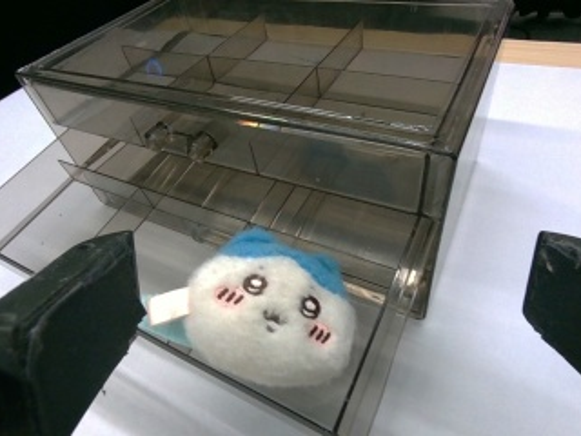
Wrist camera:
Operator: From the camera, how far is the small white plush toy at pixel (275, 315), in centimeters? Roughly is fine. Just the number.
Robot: 13
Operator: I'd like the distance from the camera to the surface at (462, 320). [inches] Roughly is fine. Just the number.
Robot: 8
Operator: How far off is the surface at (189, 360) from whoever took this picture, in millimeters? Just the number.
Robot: 135
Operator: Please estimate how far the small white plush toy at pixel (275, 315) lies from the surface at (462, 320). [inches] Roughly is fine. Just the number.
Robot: 4
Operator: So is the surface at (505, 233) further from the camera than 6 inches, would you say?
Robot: yep
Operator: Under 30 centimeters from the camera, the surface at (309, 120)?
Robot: yep
